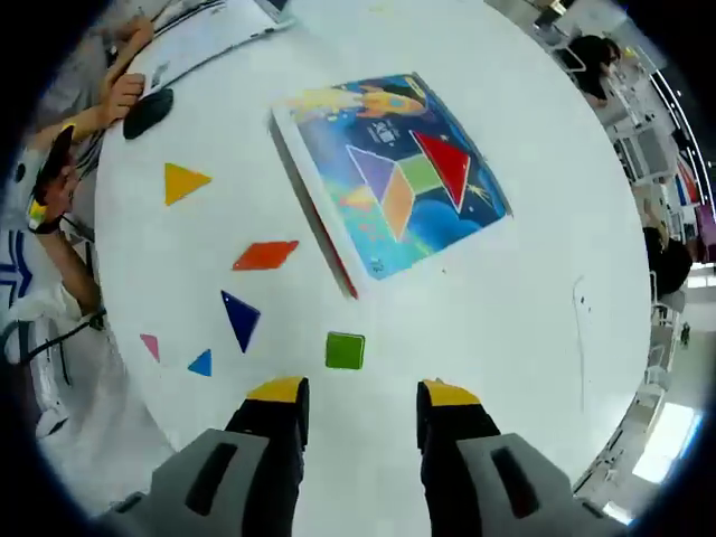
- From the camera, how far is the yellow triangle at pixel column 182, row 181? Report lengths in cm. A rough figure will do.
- 18 cm
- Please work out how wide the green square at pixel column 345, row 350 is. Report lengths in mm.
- 34 mm
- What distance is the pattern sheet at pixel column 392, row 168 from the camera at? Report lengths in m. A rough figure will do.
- 0.18 m
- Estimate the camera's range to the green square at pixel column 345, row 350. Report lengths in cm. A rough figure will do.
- 19 cm
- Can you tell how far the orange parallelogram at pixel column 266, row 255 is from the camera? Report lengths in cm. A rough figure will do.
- 19 cm
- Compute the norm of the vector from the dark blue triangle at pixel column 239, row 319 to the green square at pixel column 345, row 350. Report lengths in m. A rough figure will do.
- 0.10 m
